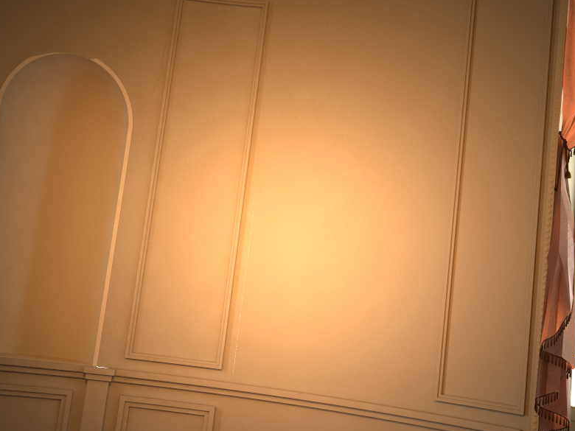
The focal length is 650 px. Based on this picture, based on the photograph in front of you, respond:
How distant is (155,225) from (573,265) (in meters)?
2.85

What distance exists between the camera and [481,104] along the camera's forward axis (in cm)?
440

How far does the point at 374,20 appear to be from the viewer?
4926 mm

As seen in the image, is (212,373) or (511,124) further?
(212,373)

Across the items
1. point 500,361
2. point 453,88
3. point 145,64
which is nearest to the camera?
point 500,361

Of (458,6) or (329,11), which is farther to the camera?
(329,11)

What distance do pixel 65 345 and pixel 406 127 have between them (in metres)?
3.03

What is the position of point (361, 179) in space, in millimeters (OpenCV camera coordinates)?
(529, -256, 4697)

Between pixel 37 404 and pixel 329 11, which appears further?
pixel 329 11

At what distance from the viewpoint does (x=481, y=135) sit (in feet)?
14.3

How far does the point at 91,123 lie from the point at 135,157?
2.14 feet

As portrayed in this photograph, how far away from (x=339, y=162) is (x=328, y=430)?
1.90 meters

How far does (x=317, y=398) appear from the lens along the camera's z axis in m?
4.42

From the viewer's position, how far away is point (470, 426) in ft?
12.9

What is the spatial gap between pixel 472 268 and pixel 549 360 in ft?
2.51

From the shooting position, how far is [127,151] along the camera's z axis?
4909 millimetres

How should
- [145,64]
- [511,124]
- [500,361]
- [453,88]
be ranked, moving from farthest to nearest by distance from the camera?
1. [145,64]
2. [453,88]
3. [511,124]
4. [500,361]

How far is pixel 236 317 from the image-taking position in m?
4.71

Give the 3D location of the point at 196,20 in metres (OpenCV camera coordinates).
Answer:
(-0.70, -1.51, 5.14)

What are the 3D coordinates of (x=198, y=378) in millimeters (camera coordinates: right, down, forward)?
(-641, 1174, 4651)

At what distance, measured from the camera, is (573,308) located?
376 cm

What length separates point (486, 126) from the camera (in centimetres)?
435

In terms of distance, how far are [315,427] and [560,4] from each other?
319cm
